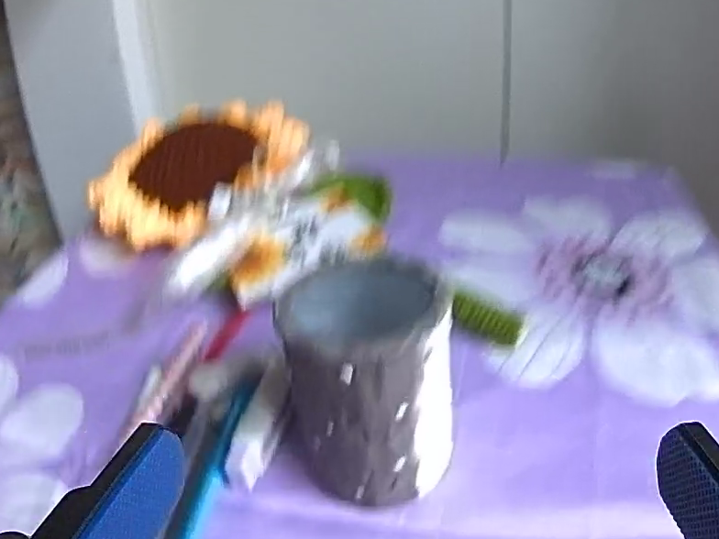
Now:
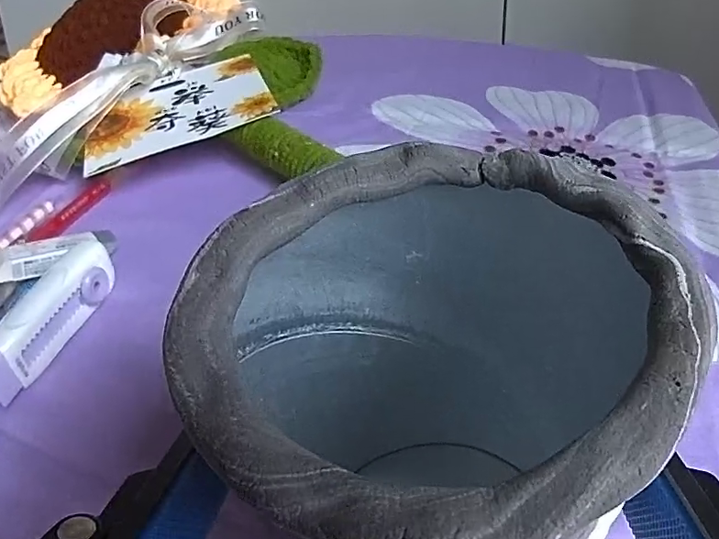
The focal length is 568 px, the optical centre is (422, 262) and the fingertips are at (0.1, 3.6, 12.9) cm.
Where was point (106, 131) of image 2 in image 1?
[247, 263]
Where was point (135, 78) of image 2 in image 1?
[265, 218]
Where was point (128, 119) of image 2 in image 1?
[263, 252]
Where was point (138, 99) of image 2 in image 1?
[270, 236]
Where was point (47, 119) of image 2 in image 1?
[195, 257]
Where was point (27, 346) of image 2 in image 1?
[265, 442]
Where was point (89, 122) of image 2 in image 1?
[233, 257]
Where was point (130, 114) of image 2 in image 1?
[264, 248]
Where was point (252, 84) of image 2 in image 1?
[358, 220]
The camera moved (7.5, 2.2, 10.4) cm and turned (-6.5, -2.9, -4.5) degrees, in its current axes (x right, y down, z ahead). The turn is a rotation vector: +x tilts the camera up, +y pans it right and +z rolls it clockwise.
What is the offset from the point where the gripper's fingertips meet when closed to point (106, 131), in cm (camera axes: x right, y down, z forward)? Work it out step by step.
In image 1: (247, 263)
Lens distortion: too large to triangulate
Depth by eye: about 27.1 cm
Right of the camera: about -17.3 cm
Down from the camera: about -7.2 cm
Offset = (right, down, depth) - fingertips = (-17.3, -7.2, 27.1) - (0.1, 3.6, 12.9) = (-17.4, -10.8, 14.2) cm
Between the fingers? no
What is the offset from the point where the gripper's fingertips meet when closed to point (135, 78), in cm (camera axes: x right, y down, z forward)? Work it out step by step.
In image 1: (265, 218)
Lens distortion: too large to triangulate
Depth by eye: about 27.7 cm
Right of the camera: about -16.1 cm
Down from the camera: about -10.3 cm
Offset = (right, down, depth) - fingertips = (-16.1, -10.3, 27.7) - (0.1, 3.6, 12.9) = (-16.2, -13.9, 14.8) cm
Between the fingers? no
